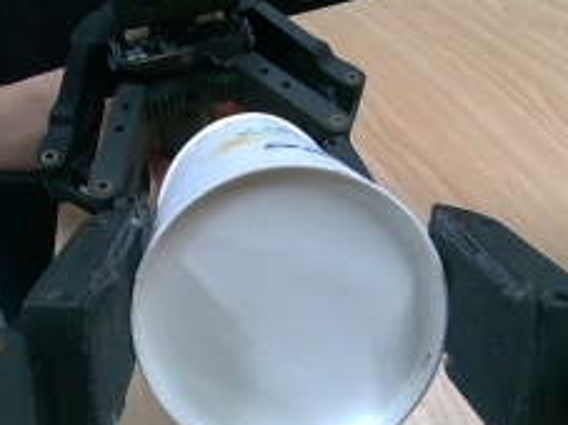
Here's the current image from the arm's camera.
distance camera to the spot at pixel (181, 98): 20.3 cm
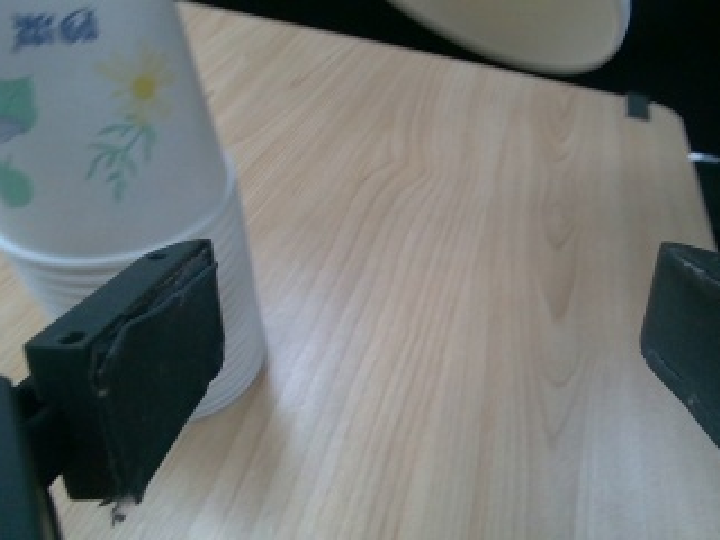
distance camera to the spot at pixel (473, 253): 28.7 cm
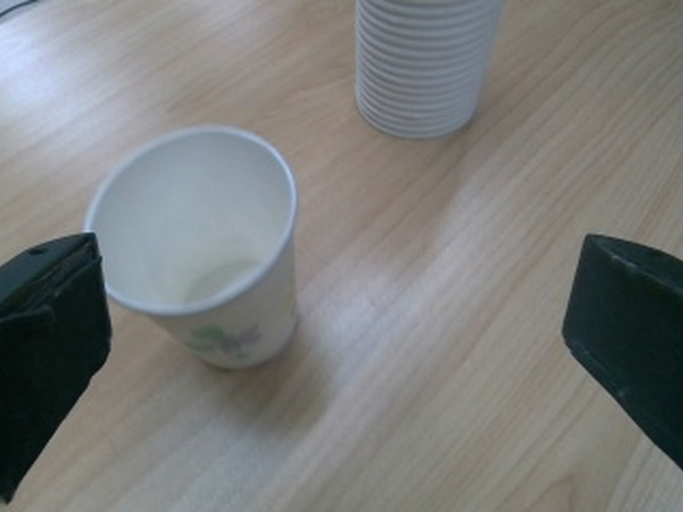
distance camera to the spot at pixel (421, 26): 21.5 cm
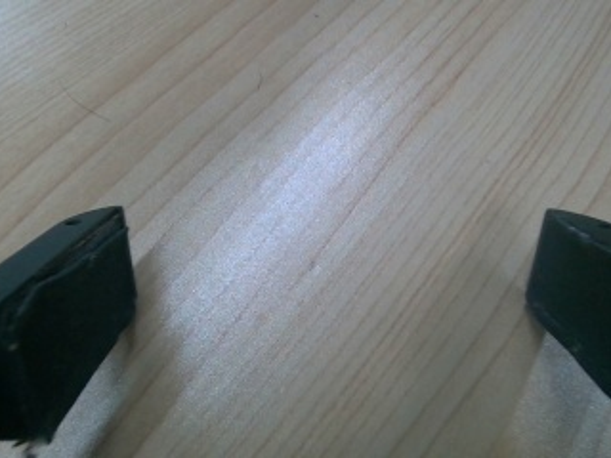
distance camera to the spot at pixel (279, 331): 9.5 cm
